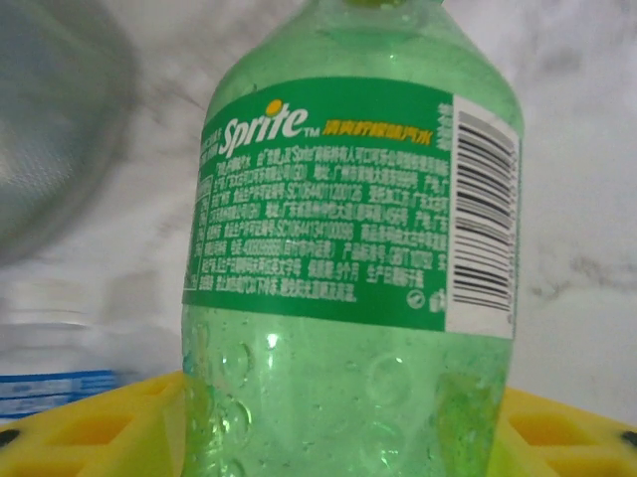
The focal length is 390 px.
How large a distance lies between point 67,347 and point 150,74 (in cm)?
17.6

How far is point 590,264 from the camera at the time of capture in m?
0.159

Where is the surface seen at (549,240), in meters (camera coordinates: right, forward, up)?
(0.098, 0.165, 0.000)

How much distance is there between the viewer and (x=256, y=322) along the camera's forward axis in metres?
0.060

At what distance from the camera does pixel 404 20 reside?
0.069 meters

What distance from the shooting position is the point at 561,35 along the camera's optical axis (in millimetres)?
186

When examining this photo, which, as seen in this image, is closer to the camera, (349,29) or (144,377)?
(349,29)

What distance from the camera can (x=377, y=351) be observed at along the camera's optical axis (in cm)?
5.7

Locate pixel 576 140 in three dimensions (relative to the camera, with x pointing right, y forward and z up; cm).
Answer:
(11.5, 17.2, 4.5)

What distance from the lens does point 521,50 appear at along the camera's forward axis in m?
0.190

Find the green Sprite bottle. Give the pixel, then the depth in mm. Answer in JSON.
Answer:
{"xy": [348, 199], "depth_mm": 59}

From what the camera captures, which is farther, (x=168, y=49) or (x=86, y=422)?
(x=168, y=49)

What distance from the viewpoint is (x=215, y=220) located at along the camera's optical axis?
0.069 metres

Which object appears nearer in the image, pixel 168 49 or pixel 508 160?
pixel 508 160

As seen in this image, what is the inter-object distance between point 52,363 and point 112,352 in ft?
0.136

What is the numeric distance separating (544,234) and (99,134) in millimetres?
238

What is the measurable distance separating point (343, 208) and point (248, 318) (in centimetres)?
2.3

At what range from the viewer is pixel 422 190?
2.39 inches
